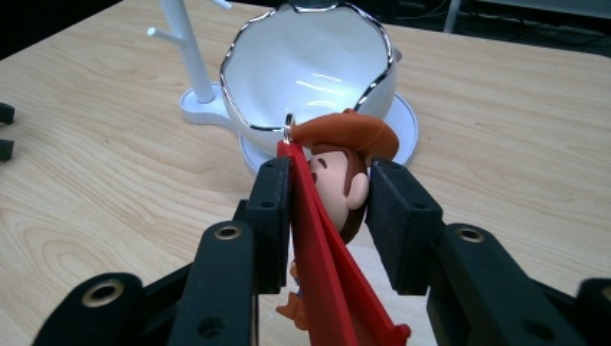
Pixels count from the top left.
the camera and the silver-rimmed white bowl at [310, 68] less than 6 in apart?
No.
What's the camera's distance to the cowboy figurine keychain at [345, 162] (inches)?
Its depth is about 4.2 in.
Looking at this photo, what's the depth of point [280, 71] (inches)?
Its depth is about 11.9 in.
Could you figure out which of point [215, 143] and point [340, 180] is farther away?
Point [215, 143] lies farther out.
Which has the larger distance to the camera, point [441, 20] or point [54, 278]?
Point [441, 20] is farther.
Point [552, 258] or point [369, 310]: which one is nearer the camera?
Point [369, 310], I think.
